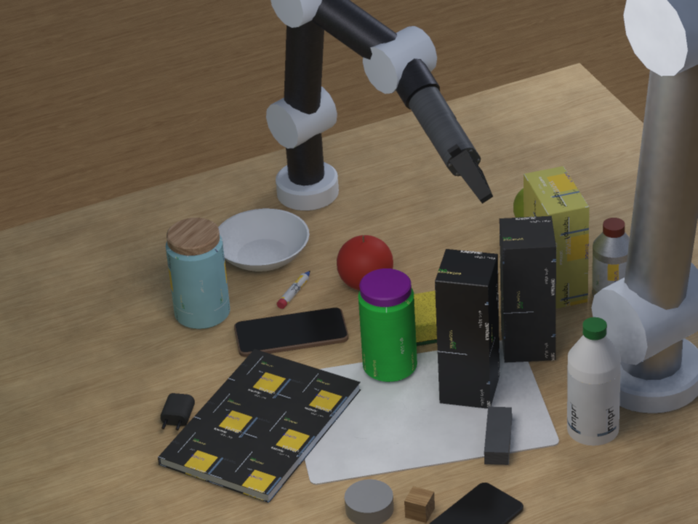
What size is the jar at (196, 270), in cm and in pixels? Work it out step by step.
True size ≈ 15.5 cm
Edges: (191, 217), (203, 328)
Size in the image = √((203 - 191)² + (328 - 217)²) = 112 px
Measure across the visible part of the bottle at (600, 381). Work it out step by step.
True size ≈ 6.5 cm
Edges: (567, 380), (619, 382)
Size in the image = √((619 - 567)² + (382 - 380)²) = 52 px
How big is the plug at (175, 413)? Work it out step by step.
True size ≈ 4.5 cm
Edges: (171, 424), (183, 394)
Size in the image = √((183 - 171)² + (424 - 394)²) = 32 px
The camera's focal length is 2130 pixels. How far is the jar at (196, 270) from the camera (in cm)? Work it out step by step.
Depth = focal length × true size / size in the image = 2130 × 15.5 / 112 = 294.8 cm
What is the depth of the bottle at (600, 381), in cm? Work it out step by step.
Depth = focal length × true size / size in the image = 2130 × 6.5 / 52 = 266.2 cm
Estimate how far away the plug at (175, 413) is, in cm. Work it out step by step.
Depth = focal length × true size / size in the image = 2130 × 4.5 / 32 = 299.5 cm
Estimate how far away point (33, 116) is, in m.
4.94
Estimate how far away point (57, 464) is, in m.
2.74
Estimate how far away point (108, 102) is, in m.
4.97
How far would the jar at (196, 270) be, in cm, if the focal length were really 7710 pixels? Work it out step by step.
Depth = focal length × true size / size in the image = 7710 × 15.5 / 112 = 1067.0 cm
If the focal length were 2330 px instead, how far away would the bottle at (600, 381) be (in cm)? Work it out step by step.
Depth = focal length × true size / size in the image = 2330 × 6.5 / 52 = 291.2 cm
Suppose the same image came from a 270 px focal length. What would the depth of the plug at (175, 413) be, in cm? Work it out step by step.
Depth = focal length × true size / size in the image = 270 × 4.5 / 32 = 38.0 cm
